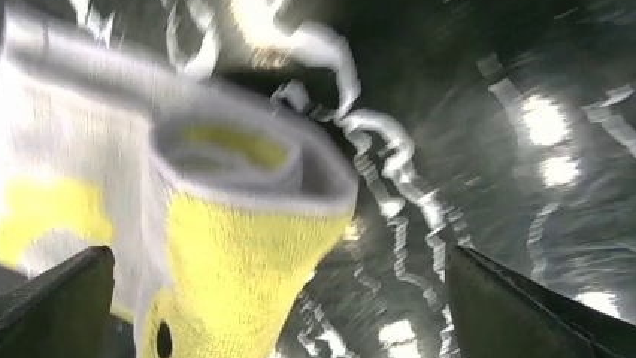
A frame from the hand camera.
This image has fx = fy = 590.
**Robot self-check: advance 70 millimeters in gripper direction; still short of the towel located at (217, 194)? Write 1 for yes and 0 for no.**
0

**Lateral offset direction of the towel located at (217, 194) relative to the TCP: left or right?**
Should be left.

